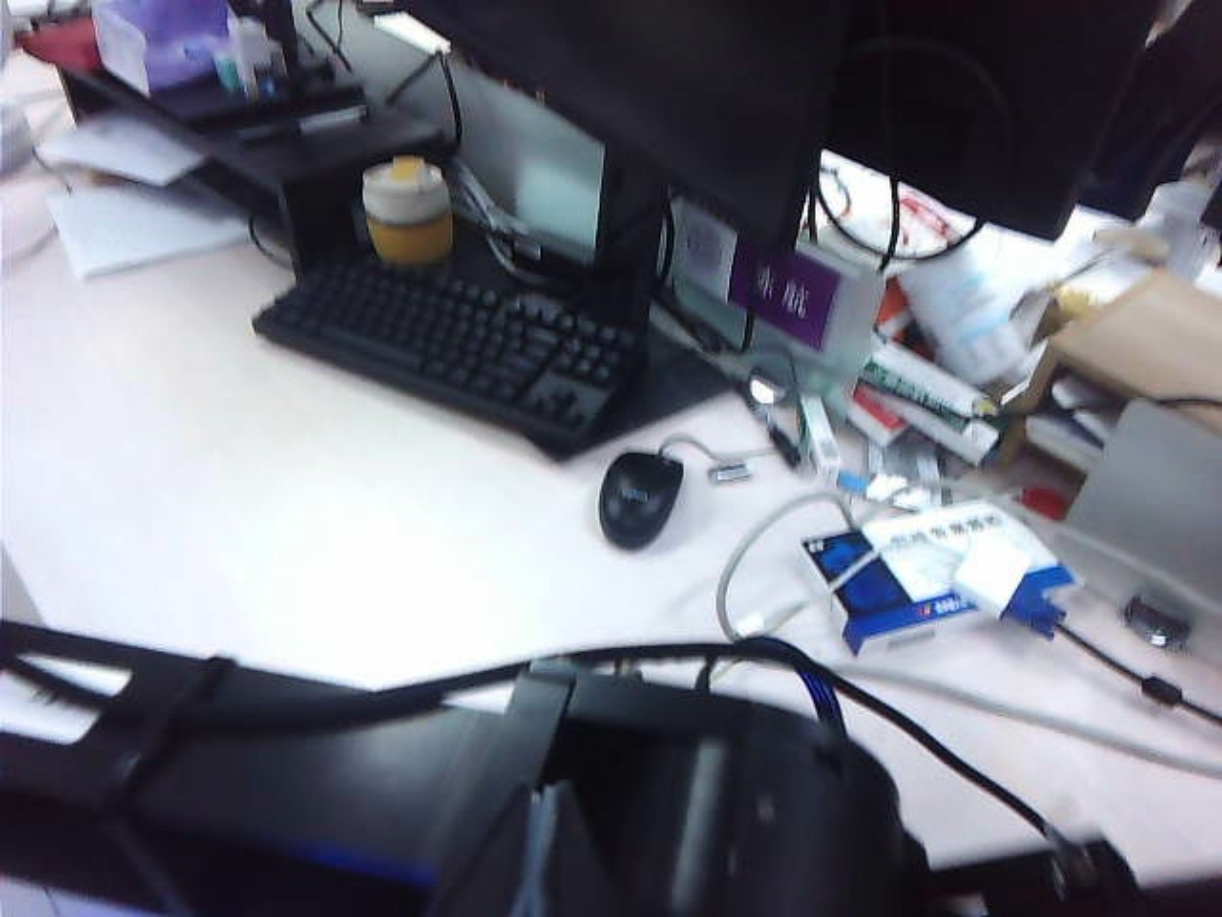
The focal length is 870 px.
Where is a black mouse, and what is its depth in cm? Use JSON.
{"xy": [642, 482], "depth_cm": 68.7}
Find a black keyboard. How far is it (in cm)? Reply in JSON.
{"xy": [510, 358], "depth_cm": 78.5}
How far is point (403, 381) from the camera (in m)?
0.788
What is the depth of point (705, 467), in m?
0.759
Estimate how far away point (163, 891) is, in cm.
15.3
